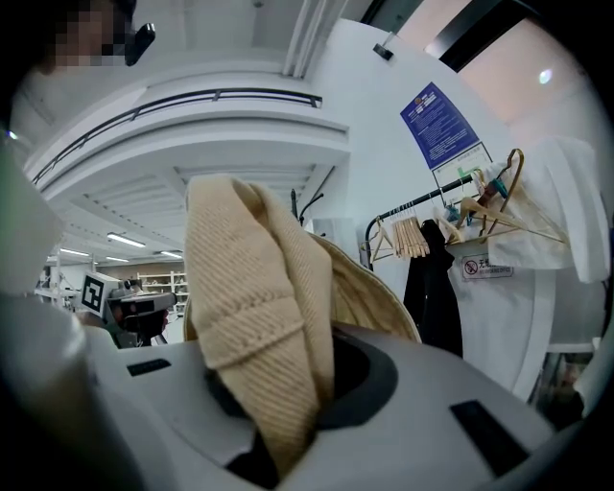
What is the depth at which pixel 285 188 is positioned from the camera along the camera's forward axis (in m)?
2.226

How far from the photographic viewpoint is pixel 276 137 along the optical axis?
103.3 cm

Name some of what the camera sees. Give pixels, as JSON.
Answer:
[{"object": "garment", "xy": [252, 287]}]

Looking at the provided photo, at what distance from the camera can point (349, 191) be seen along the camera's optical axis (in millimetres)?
1318

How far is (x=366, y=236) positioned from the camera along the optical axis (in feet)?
2.727

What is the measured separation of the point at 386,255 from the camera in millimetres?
951

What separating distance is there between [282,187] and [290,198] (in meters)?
0.428

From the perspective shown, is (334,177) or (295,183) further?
(295,183)

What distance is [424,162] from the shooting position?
23.06 inches

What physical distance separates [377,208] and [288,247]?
1.094 meters

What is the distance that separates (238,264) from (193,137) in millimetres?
1485

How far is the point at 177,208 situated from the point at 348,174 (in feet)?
9.105

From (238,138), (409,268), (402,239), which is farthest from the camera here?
(238,138)

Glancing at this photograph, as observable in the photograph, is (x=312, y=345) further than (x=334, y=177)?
No

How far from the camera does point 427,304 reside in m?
0.396

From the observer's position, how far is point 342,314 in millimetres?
117

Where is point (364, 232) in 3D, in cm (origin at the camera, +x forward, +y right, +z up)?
(116.2, 47.6, 12.0)

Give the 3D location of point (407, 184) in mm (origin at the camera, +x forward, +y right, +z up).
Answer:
(723, 594, 370)
